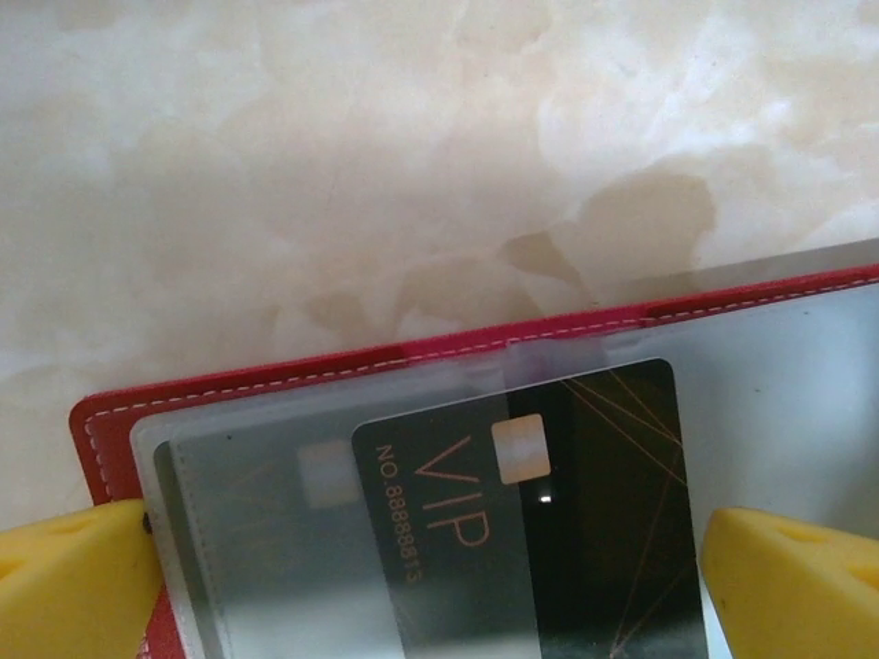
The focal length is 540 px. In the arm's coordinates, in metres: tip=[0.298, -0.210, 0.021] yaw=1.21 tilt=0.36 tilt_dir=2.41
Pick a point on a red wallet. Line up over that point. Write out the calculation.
Red wallet: at (276, 386)
Going straight down, the gripper lands at: (435, 531)
Error right in the image ≈ -0.027 m
Error up in the image ≈ 0.025 m
Image right, in the arm's axes = (cos(yaw), sin(yaw)) = (cos(1.21), sin(1.21)) = (0.353, 0.936)
Image up, in the arm's axes = (-sin(yaw), cos(yaw)) = (-0.936, 0.353)
Move = error right * image right + error up * image up = -0.027 * (0.353, 0.936) + 0.025 * (-0.936, 0.353) = (-0.033, -0.016) m
New position = tip + move = (0.298, -0.210) + (-0.033, -0.016) = (0.265, -0.226) m
Length of the move = sqrt((-0.033)^2 + (-0.016)^2) = 0.037 m
Lined up before moving (within 0.02 m)? 0.037 >= 0.02, so no
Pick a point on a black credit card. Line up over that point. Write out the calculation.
Black credit card: at (550, 522)
Going straight down, the gripper lands at: (435, 531)
Error right in the image ≈ 0.019 m
Error up in the image ≈ 0.004 m
Image right, in the arm's axes = (cos(yaw), sin(yaw)) = (cos(1.21), sin(1.21)) = (0.353, 0.936)
Image up, in the arm's axes = (-sin(yaw), cos(yaw)) = (-0.936, 0.353)
Move = error right * image right + error up * image up = 0.019 * (0.353, 0.936) + 0.004 * (-0.936, 0.353) = (0.003, 0.019) m
New position = tip + move = (0.298, -0.210) + (0.003, 0.019) = (0.301, -0.191) m
Length of the move = sqrt(0.003^2 + 0.019^2) = 0.019 m
Lined up before moving (within 0.02 m)? 0.019 < 0.02, so yes
